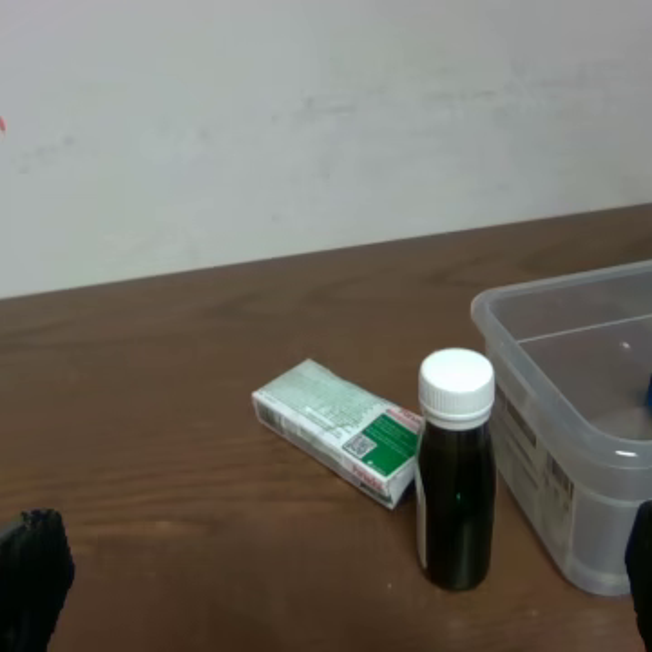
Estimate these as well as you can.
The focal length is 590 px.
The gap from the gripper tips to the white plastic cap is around 5.6 inches.
